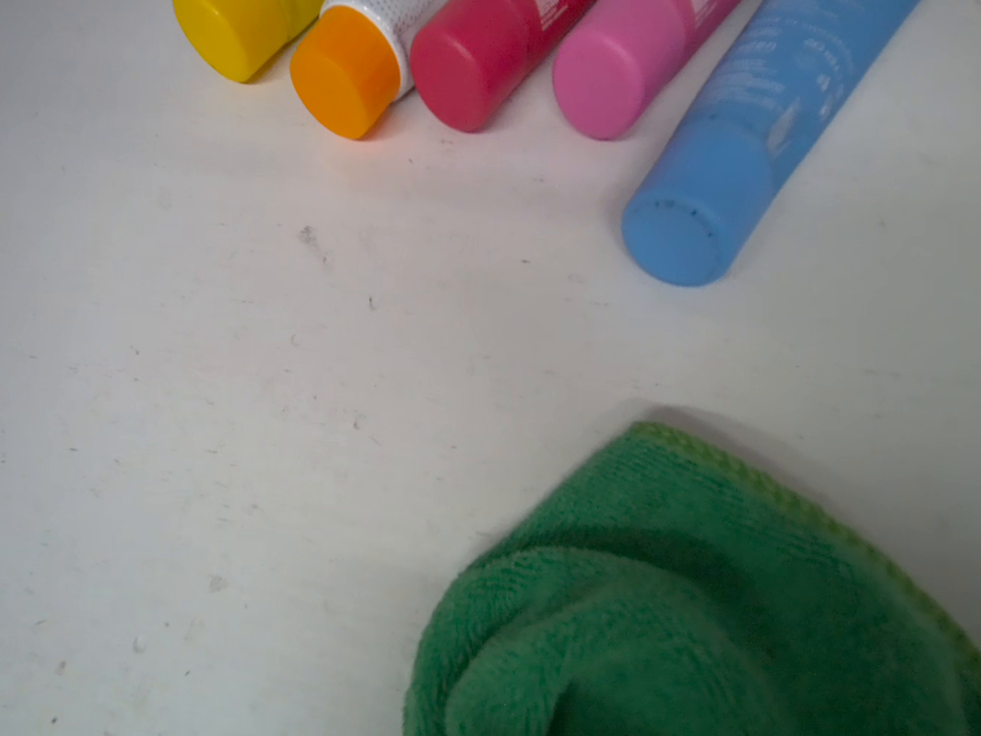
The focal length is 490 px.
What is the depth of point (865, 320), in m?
0.118
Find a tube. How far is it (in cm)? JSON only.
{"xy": [819, 30], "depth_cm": 12.3}
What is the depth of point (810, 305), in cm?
12.0
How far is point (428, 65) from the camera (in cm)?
13.7
